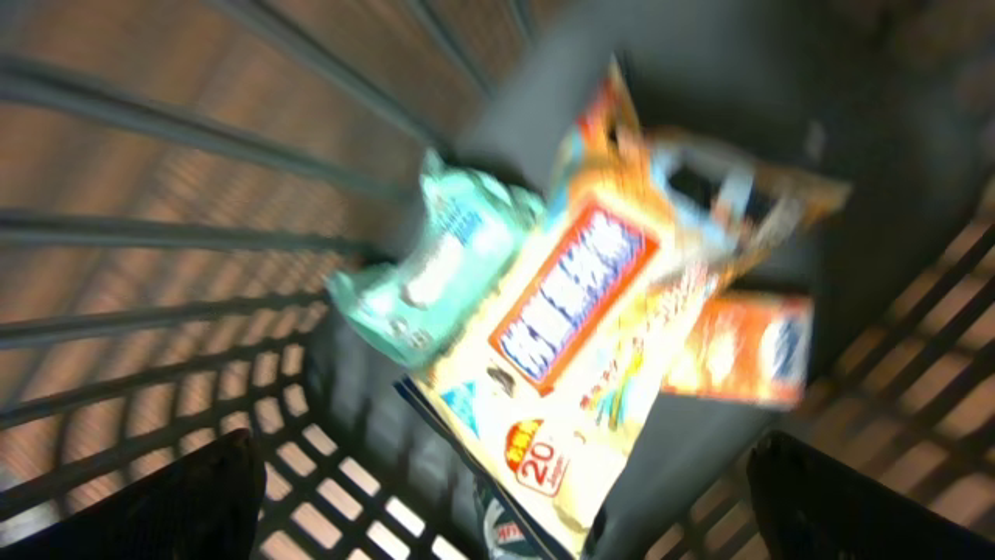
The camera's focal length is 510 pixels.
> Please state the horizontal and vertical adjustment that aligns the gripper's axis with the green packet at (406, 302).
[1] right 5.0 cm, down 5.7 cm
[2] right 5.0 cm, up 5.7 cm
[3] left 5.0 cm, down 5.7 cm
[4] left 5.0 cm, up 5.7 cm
[3] left 5.0 cm, down 5.7 cm
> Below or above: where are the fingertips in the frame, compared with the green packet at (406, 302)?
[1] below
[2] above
[1] below
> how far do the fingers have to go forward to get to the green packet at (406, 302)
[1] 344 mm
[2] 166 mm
[2] 166 mm
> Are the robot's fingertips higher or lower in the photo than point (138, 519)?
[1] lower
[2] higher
[2] higher
